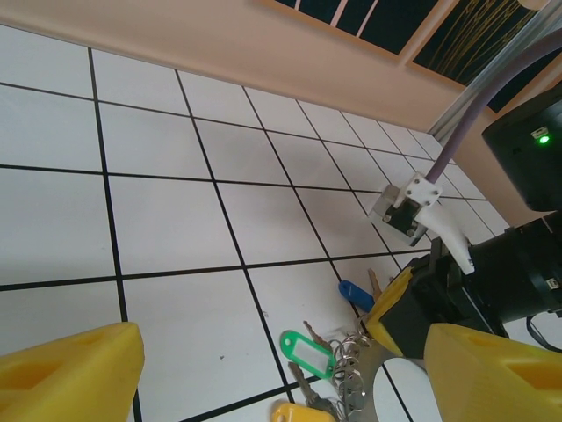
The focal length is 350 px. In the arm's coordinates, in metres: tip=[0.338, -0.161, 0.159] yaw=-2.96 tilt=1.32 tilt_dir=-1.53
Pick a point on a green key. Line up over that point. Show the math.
Green key: at (306, 351)
Going straight down, the gripper lands: below the image
Error right in the image ≈ 0.098 m
Error up in the image ≈ 0.081 m
Image right, in the arm's axes = (cos(yaw), sin(yaw)) = (cos(-2.96), sin(-2.96)) = (-0.984, -0.181)
Image up, in the arm's axes = (-sin(yaw), cos(yaw)) = (0.181, -0.984)
Move = error right × image right + error up × image up = 0.098 × (-0.984, -0.181) + 0.081 × (0.181, -0.984) = (-0.082, -0.097) m
New position = tip + move = (0.338, -0.161) + (-0.082, -0.097) = (0.256, -0.258) m
Distance to move = √((-0.082)² + (-0.097)²) = 0.127 m
Already lined up (within 0.02 m)? 0.127 ≥ 0.02, so no
